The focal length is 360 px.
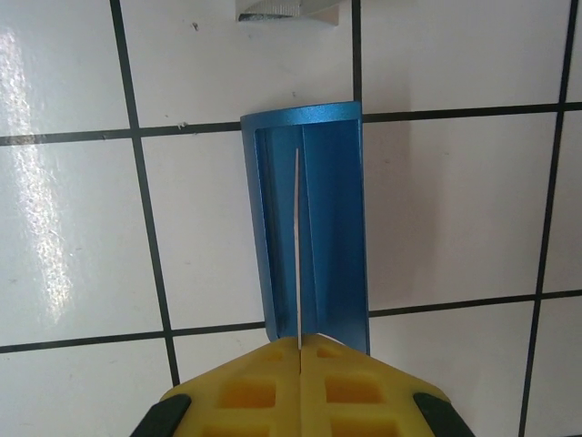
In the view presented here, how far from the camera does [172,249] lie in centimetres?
17.2

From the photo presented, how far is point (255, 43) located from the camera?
0.15m

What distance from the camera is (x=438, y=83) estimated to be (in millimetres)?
164

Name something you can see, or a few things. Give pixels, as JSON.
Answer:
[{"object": "credit card", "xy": [296, 249]}]

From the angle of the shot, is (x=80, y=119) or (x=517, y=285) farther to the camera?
(x=517, y=285)

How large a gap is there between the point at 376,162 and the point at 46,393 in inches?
8.10

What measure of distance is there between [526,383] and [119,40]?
278 millimetres

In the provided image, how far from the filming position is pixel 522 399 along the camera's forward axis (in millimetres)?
213

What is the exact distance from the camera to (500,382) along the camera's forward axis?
20.9 cm

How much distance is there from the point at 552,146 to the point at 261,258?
0.15 m

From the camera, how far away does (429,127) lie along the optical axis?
16.9 centimetres

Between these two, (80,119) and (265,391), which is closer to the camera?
(265,391)

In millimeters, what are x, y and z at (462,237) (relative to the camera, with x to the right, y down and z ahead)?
(88, 8, 184)

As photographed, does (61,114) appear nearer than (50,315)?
Yes

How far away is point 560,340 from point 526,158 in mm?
111

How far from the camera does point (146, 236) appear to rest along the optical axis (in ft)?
0.56

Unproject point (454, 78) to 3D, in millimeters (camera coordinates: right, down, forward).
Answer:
(75, -66, 164)

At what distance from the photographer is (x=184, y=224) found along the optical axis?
17.0 cm
